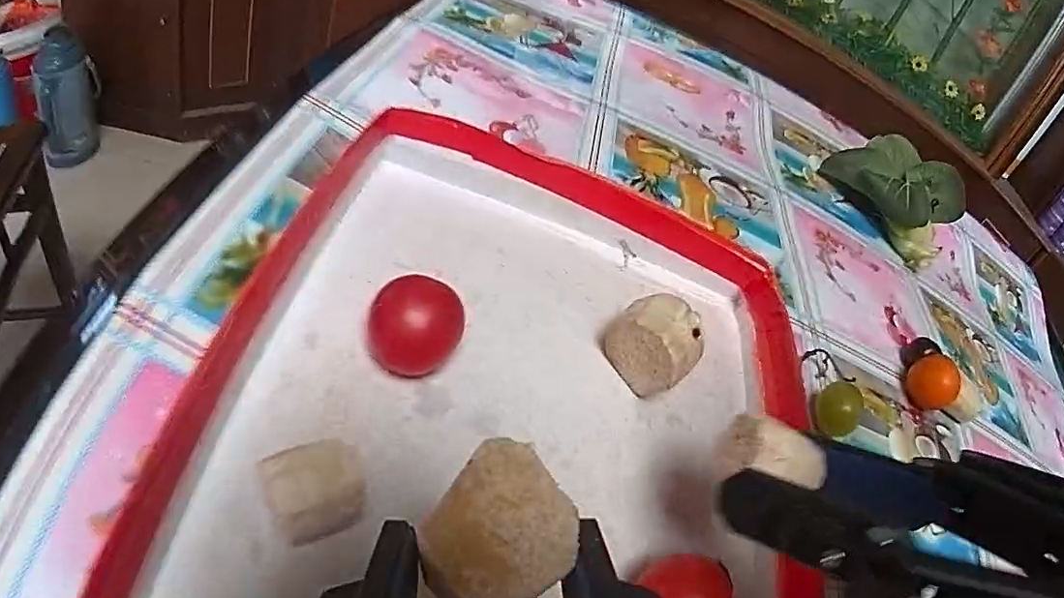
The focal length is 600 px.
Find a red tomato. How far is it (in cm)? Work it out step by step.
Pixel: (416, 313)
Opposite edges: (393, 374), (434, 279)
Apparent size = sqrt((434 - 393)^2 + (374 - 279)^2) = 103 px
Actual size: about 3.3 cm
Distance = focal length * actual size / apparent size = 600 * 3.3 / 103 = 19.2 cm
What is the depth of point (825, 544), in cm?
11.9
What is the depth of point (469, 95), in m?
0.319
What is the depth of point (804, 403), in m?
0.211
